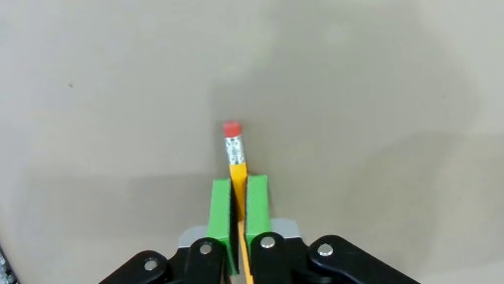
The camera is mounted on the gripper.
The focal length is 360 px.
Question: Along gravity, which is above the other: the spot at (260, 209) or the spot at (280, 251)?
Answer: The spot at (280, 251) is higher.

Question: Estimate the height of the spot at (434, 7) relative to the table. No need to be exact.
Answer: Its height is 0 cm.

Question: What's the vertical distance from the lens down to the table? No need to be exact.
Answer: It's 15 cm up.

